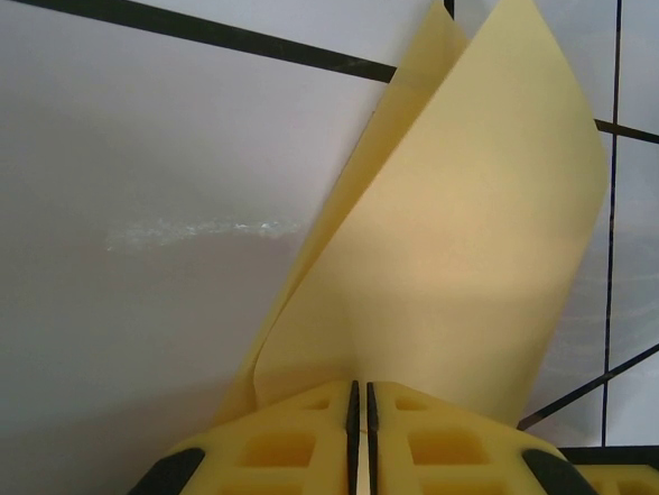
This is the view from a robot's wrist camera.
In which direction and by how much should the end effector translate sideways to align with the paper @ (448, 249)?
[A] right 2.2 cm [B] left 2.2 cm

[A]

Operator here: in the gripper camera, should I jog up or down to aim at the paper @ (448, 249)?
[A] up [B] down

[A]

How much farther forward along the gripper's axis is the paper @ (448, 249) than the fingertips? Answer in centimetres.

3.2 cm

